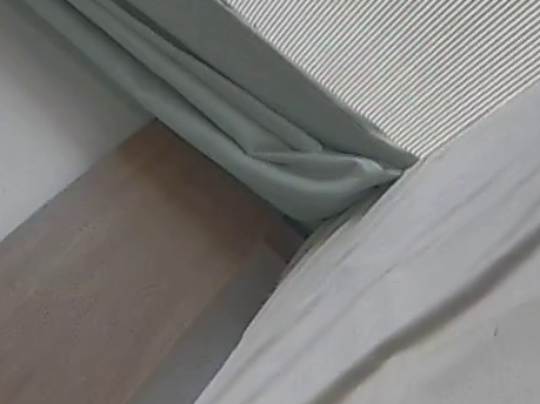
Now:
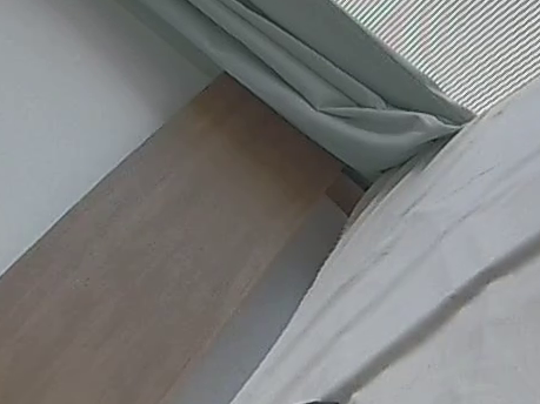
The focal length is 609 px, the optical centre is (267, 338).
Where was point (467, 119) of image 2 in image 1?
[410, 163]
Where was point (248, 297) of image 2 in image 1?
[170, 357]
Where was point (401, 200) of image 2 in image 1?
[334, 251]
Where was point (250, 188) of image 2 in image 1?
[178, 239]
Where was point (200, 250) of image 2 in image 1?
[119, 305]
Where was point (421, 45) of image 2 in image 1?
[361, 85]
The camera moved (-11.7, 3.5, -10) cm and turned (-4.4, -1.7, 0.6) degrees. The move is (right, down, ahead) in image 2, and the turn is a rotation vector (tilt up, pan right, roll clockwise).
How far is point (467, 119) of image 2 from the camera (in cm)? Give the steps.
Match in image 1: (410, 163)
Lens distortion: too large to triangulate
Depth by eye ≈ 127.0 cm
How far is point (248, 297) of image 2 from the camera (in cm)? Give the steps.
Match in image 1: (170, 357)
Lens distortion: small
Without the rotation = (170, 357) rotated by (4.4, 1.7, -0.6) degrees = (188, 311)
Disparity in x = 188 − 248 = -60 px
Pixels from centre = 188 − 267 = -79 px
Depth = (focal length × move right − pixels from centre × move ahead) ÷ disparity = (609 × (-11.7) − (-79) × (-10)) ÷ (-60) = (-7125.3 − 790) ÷ (-60) = -7915.3 ÷ (-60) = 131.9 cm
